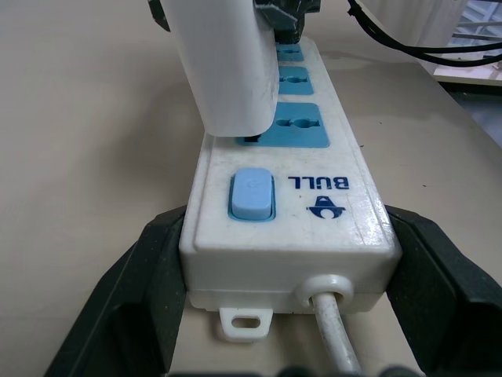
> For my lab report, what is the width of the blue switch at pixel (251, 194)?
0.5 in
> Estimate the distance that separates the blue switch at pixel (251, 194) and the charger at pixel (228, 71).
1.3 in
